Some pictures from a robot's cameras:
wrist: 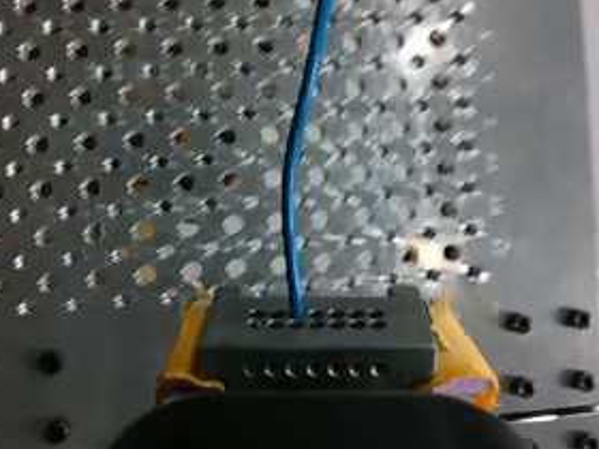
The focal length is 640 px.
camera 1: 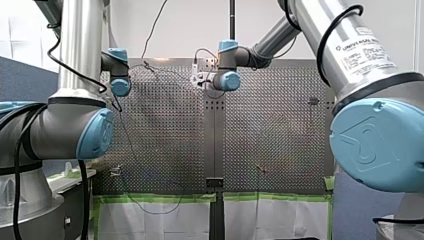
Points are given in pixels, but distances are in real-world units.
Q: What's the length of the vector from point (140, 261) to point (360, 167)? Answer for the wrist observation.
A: Approximately 10.8cm.
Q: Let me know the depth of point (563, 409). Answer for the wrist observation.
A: Approximately 30.8cm.
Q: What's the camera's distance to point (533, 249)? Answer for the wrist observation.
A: Approximately 30.4cm.
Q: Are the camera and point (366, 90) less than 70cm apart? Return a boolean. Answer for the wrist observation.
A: True
